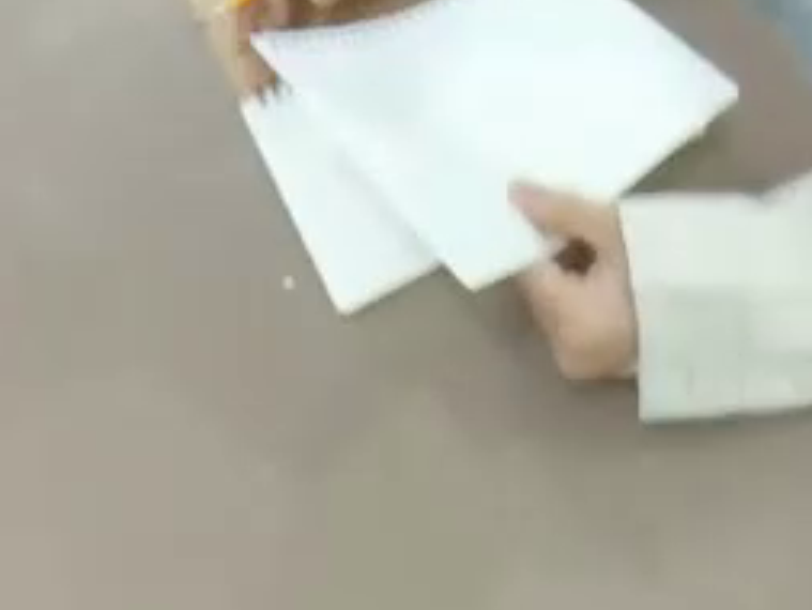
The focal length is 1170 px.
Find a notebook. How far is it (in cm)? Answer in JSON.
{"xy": [399, 126], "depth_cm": 59.0}
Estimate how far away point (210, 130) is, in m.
0.603
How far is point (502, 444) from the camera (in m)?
0.540
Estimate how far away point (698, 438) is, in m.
0.532
